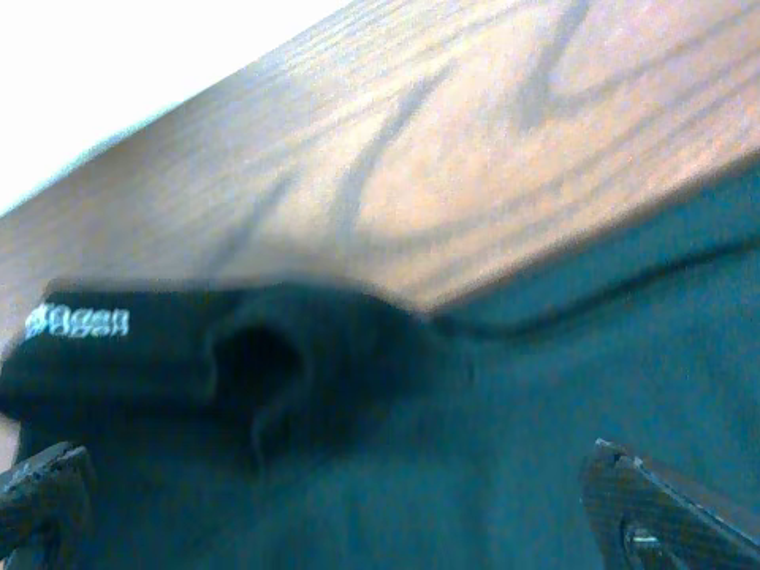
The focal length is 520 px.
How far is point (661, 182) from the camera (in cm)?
21.9
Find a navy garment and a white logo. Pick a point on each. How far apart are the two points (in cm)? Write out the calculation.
Navy garment: at (657, 345), depth ~ 19.7 cm
White logo: at (76, 323), depth ~ 18.4 cm
Gap in the image plane ~ 21.8 cm
Depth gap = 19.7 - 18.4 = 1.3 cm
Total distance = sqrt(gap in the image plane**2 + depth gap**2) = sqrt(21.8**2 + 1.3**2) = 21.8 cm
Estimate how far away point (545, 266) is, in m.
0.208
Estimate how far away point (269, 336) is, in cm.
17.9
